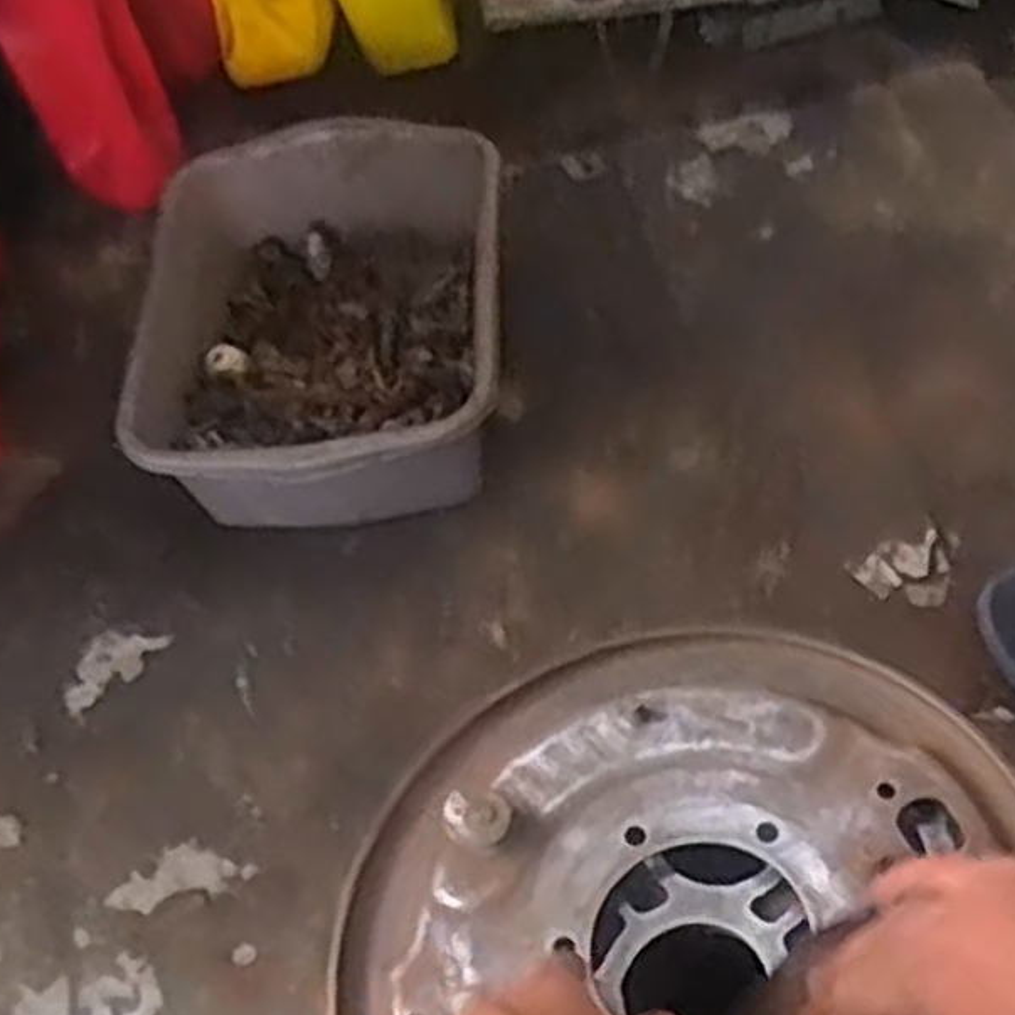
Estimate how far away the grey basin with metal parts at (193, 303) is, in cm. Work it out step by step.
Opposite edges: (313, 121), (313, 530)
True span ≈ 31.7 cm
Span in the image = 530 - 121 = 409 px
Focal length ≈ 1300 px
Distance = focal length · true span / span in the image = 1300 · 31.7 / 409 = 100.8 cm
